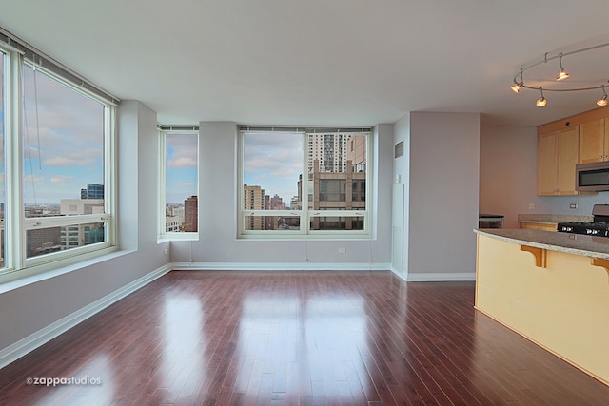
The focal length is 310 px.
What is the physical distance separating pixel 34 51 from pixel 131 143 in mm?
1596

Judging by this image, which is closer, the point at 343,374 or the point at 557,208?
the point at 343,374

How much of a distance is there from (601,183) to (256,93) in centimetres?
508

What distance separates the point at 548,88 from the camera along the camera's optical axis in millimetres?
3768

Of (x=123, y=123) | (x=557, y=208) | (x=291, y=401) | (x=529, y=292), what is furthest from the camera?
(x=557, y=208)

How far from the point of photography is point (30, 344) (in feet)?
8.77

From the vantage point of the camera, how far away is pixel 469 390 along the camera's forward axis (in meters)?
2.13

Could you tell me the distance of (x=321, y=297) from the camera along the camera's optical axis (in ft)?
13.5

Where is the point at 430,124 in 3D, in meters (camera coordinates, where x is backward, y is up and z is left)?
(-4.94, 1.27, -2.03)

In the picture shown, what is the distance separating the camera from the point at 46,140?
3203 mm

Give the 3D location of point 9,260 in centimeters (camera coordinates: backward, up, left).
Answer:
(-280, -52, 269)

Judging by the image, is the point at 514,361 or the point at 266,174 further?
the point at 266,174

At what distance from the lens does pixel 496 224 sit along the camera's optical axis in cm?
531

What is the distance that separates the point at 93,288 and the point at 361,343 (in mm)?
3040

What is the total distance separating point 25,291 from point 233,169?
11.5 feet

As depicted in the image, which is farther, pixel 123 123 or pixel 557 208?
pixel 557 208

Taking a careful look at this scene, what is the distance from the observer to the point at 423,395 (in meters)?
2.08

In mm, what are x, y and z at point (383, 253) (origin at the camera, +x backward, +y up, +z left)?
(-5793, -950, -1497)

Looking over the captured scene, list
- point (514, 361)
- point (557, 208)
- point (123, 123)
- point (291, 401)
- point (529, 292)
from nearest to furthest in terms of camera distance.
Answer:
1. point (291, 401)
2. point (514, 361)
3. point (529, 292)
4. point (123, 123)
5. point (557, 208)

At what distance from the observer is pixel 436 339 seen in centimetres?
291

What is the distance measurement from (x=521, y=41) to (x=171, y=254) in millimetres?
5798

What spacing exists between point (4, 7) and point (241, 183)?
399 cm

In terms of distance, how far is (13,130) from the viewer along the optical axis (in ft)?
9.21
